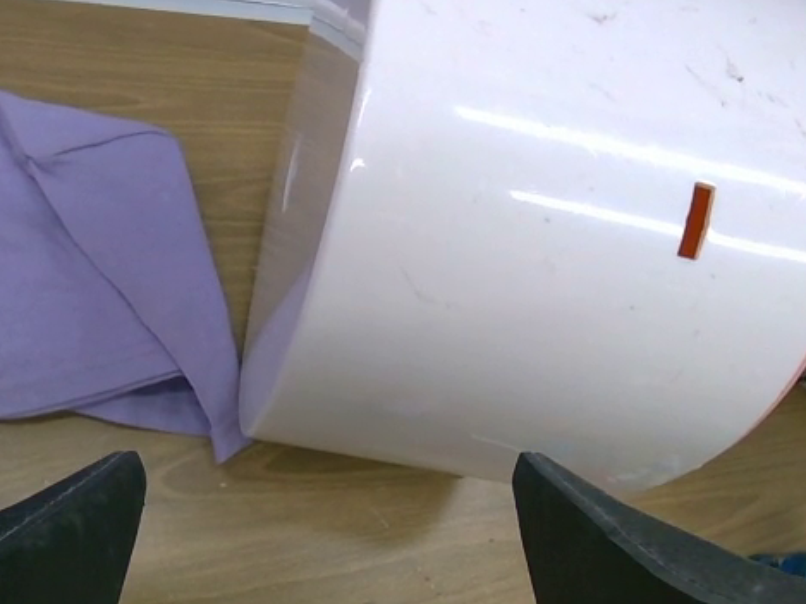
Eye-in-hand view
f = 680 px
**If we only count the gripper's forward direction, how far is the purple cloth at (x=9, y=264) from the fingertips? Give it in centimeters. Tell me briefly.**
18.1 cm in the pointing direction.

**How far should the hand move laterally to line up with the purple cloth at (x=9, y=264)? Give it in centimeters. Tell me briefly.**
Estimate: 16.8 cm left.

